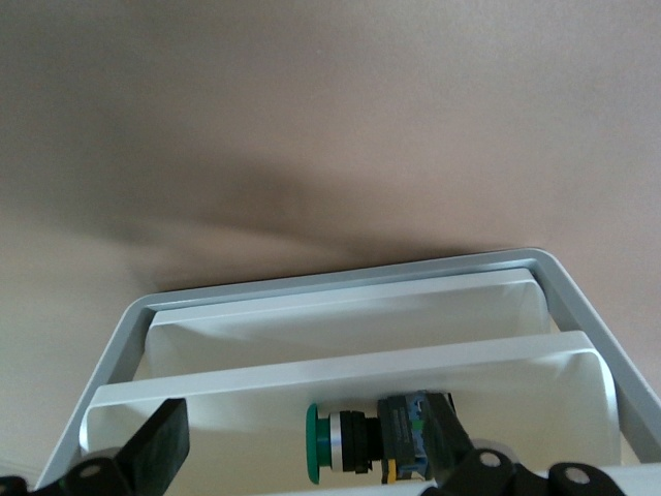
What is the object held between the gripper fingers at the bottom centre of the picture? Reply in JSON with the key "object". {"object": "push button switch"}
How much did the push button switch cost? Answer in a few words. Can't tell from the photo.
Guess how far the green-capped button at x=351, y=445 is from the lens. roughly 19.2 cm
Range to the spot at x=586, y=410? roughly 19.3 cm
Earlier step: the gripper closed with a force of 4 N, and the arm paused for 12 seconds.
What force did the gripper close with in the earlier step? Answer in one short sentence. The gripper closed with a force of 4 N.
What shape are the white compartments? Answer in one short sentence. They are long and roughly rectangular with rounded corners.
